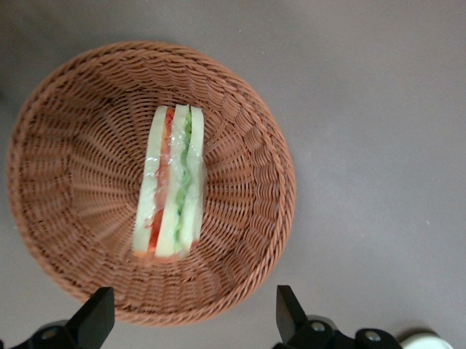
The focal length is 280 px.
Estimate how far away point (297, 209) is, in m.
0.33
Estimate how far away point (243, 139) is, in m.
0.30
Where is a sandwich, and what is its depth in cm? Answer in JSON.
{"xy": [172, 181], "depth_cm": 23.2}
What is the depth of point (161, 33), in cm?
30.0
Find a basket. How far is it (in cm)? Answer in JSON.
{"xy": [243, 148], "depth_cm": 30.4}
